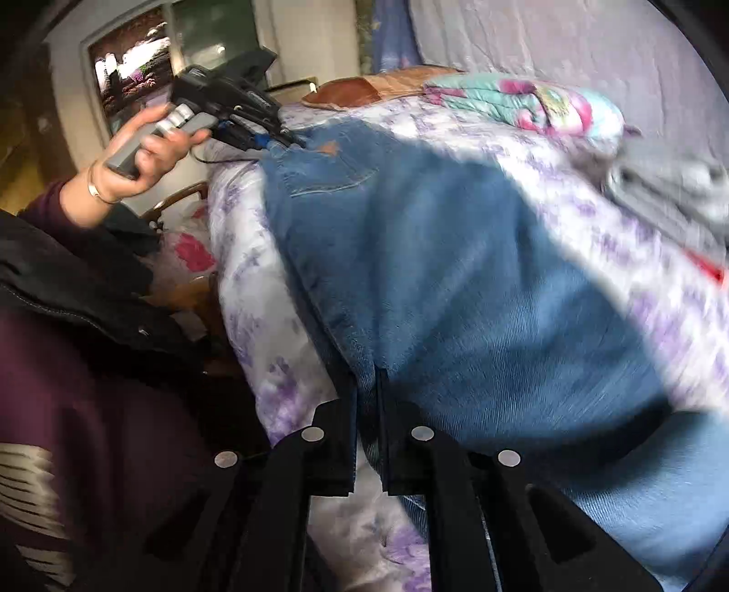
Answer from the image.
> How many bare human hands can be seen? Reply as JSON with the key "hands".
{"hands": 1}
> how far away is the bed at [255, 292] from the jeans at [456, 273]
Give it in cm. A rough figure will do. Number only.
14
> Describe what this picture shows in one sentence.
A person works with hand-held grippers on a blue denim garment spread over a bed with a purple and white floral cover.
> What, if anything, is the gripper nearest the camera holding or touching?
It is gripping the edge of a piece of blue denim clothing.
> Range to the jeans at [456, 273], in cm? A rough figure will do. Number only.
15
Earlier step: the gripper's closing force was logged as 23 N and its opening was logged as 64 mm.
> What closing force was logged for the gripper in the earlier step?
The logged closing force was 23 N.
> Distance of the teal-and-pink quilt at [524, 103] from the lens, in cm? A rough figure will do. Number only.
40
